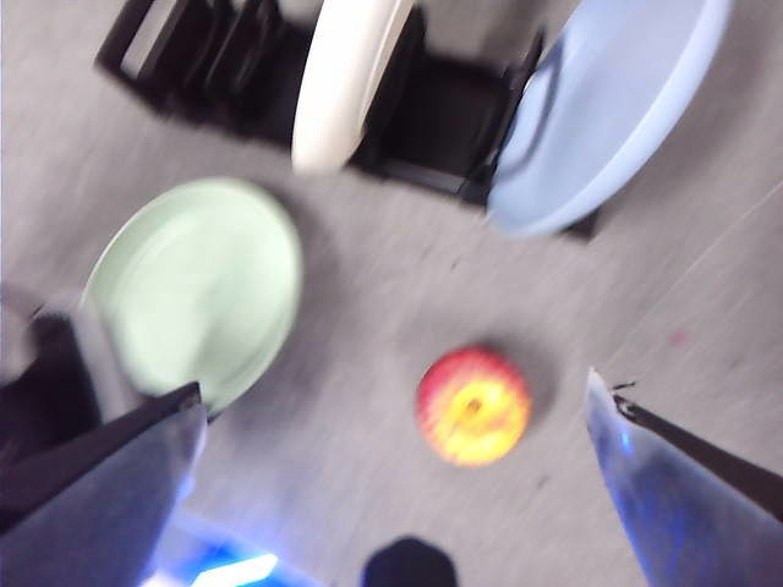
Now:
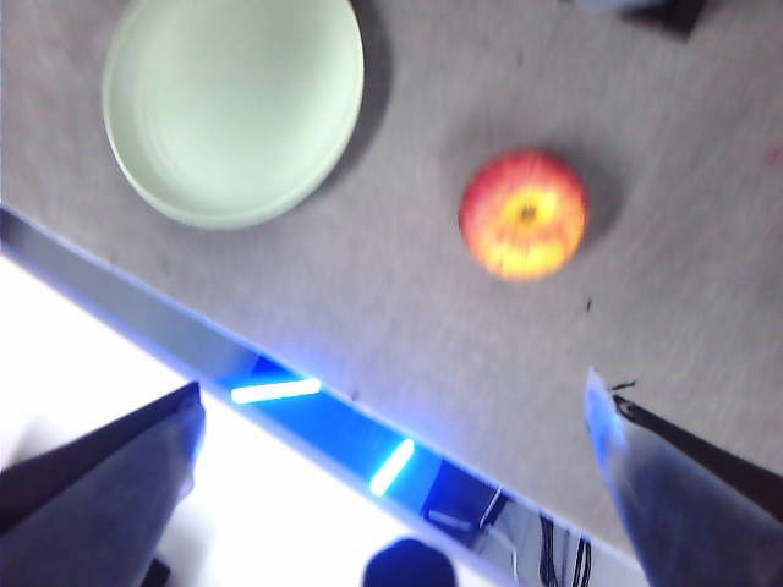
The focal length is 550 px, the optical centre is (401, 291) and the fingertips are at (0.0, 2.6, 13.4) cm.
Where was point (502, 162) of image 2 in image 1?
[449, 359]
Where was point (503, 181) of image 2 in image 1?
[452, 377]
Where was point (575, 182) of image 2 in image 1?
[514, 376]
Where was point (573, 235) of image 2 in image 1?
[518, 421]
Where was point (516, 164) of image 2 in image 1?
[462, 362]
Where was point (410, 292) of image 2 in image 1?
[377, 477]
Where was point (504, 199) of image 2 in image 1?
[454, 394]
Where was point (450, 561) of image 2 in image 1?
out of view
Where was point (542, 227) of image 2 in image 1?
[490, 416]
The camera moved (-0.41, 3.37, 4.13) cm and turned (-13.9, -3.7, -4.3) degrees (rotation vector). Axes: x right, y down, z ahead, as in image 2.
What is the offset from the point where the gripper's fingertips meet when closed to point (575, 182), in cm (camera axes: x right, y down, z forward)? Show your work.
Same point in image 1: (514, 376)
Lens distortion: small
Without the rotation = (514, 376) rotated by (13.9, 3.7, 4.3) degrees = (549, 252)
Parallax in y = 252 - 182 = 70 px
Pixels from centre = 252 - 291 = -39 px
Depth = (focal length * move down - pixels from centre * move ahead) / parallax = (550 * 3.37 - (-39) * 4.13) / 70 = (1853.5 - (-161.07)) / 70 = 2014.57 / 70 = 28.8 cm
Right of the camera = (x - centre x) * depth / focal length = (575 - 401) * 28.8 / 550 = 9.1 cm
Down from the camera = (y - centre y) * depth / focal length = (182 - 291) * 28.8 / 550 = -5.7 cm
Offset = (right, down, depth) - fingertips = (9.1, -5.7, 28.8) - (0.0, 2.6, 13.4) = (9.1, -8.3, 15.4) cm
Is that point where the fingertips would close? no
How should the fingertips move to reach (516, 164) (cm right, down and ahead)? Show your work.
Same point in image 1: (462, 362)
Lens distortion: small
Without the rotation = (462, 362) rotated by (13.9, 3.7, 4.3) degrees = (498, 234)
Parallax in y = 234 - 164 = 70 px
Pixels from centre = 234 - 291 = -57 px
Depth = (focal length * move down - pixels from centre * move ahead) / parallax = (550 * 3.37 - (-57) * 4.13) / 70 = (1853.5 - (-235.41)) / 70 = 2088.91 / 70 = 29.8 cm
Right of the camera = (x - centre x) * depth / focal length = (516 - 401) * 29.8 / 550 = 6.2 cm
Down from the camera = (y - centre y) * depth / focal length = (164 - 291) * 29.8 / 550 = -6.9 cm
Offset = (right, down, depth) - fingertips = (6.2, -6.9, 29.8) - (0.0, 2.6, 13.4) = (6.2, -9.5, 16.4) cm
Is that point where the fingertips would close? no
